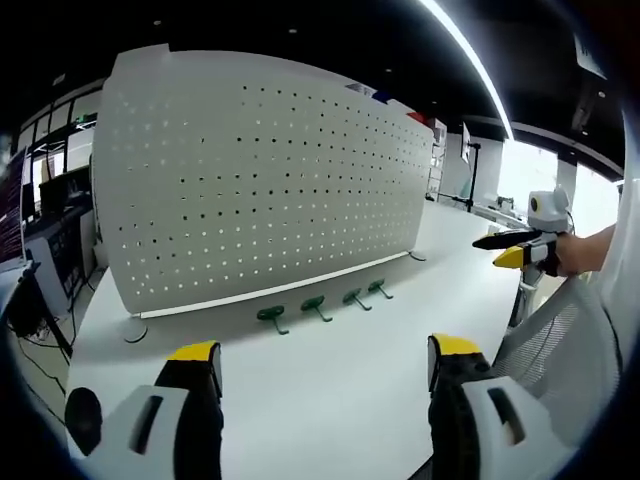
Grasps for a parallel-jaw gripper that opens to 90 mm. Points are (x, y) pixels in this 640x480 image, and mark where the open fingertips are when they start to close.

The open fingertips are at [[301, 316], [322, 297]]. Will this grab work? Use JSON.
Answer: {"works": false, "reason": "slips"}

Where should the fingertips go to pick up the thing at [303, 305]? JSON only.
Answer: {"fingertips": [[294, 310], [329, 302]]}

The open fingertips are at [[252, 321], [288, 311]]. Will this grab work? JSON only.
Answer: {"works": true}

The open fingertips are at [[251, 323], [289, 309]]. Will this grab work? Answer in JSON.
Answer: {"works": true}

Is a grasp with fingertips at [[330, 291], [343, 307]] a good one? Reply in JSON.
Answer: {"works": false, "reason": "slips"}

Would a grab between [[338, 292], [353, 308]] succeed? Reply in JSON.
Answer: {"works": true}

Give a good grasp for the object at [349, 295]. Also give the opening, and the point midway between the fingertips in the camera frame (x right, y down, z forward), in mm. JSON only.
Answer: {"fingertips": [[341, 292], [360, 303]], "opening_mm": 45, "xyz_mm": [51, 96, 374]}

